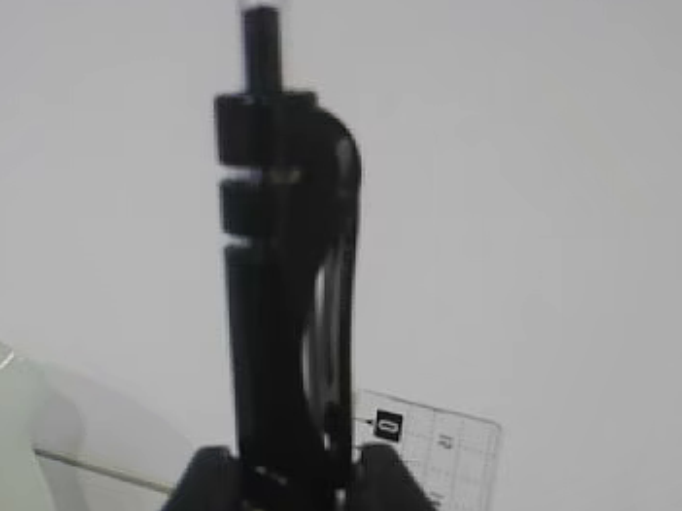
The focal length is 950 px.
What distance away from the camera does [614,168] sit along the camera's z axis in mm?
512

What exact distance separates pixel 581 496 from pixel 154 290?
21.1 centimetres

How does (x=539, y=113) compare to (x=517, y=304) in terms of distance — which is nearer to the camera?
(x=517, y=304)

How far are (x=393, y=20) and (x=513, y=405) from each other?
1.355 feet

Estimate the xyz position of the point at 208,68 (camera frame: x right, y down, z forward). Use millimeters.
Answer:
(-90, -127, 648)

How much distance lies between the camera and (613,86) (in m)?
0.596

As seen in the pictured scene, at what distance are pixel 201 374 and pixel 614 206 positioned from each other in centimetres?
22.6

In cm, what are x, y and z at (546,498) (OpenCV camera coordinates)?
(7.0, 8.3, 32.7)

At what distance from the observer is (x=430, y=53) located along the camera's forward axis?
65.3cm

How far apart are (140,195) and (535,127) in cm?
22.7

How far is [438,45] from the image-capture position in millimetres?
662

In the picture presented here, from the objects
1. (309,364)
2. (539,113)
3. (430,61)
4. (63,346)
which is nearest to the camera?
(309,364)

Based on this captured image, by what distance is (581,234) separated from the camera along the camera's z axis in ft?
1.513

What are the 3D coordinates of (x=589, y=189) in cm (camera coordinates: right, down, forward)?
(12.7, -3.4, 49.5)

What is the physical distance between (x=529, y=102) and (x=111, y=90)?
26.9cm

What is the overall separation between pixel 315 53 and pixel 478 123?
0.505 ft

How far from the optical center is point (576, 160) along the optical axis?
1.713 ft

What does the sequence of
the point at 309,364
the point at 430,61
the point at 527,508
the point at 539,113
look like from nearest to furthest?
the point at 309,364, the point at 527,508, the point at 539,113, the point at 430,61

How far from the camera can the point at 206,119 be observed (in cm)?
58.3

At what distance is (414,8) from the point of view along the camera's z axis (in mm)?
725

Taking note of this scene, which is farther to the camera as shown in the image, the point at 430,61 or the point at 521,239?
the point at 430,61

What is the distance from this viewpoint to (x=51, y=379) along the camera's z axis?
38.9 centimetres

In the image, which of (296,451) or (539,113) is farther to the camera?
(539,113)
